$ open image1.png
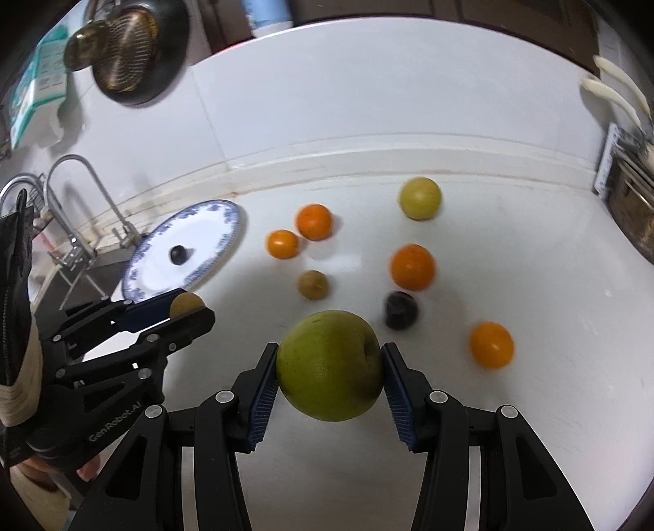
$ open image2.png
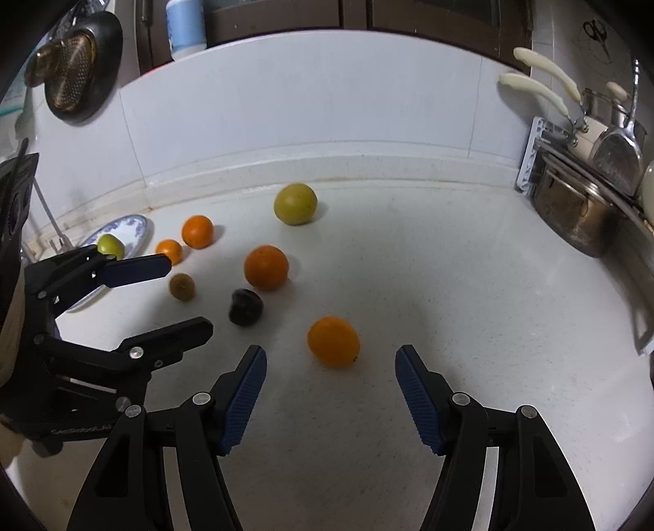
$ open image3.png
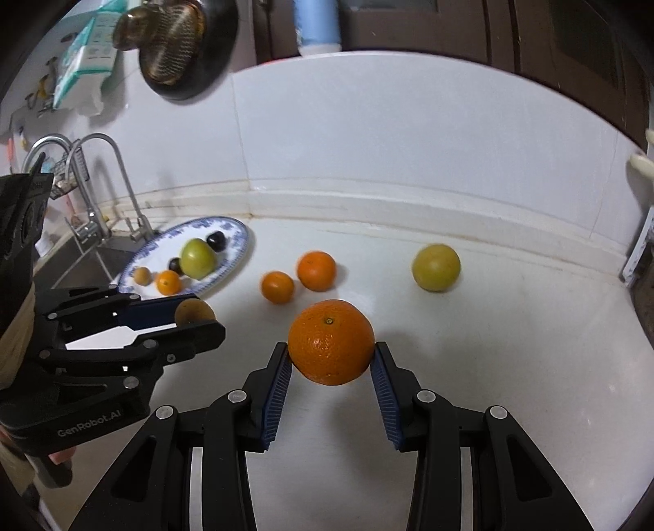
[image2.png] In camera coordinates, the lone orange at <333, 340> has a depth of 160 millimeters.
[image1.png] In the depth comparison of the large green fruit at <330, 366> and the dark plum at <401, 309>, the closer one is the large green fruit.
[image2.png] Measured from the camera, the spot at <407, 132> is 336 millimeters away.
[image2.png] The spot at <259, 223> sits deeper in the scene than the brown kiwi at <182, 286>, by 97 millimeters.
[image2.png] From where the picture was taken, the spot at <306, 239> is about 276 millimeters away.
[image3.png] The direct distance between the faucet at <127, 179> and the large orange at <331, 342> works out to 479 millimeters.
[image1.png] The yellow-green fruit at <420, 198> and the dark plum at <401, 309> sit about 134 millimeters from each other.
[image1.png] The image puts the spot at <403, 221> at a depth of 279 millimeters.
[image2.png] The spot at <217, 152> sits 334 millimeters from the camera.
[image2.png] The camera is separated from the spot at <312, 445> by 135 millimeters.
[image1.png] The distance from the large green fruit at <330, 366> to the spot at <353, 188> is 305 millimeters.
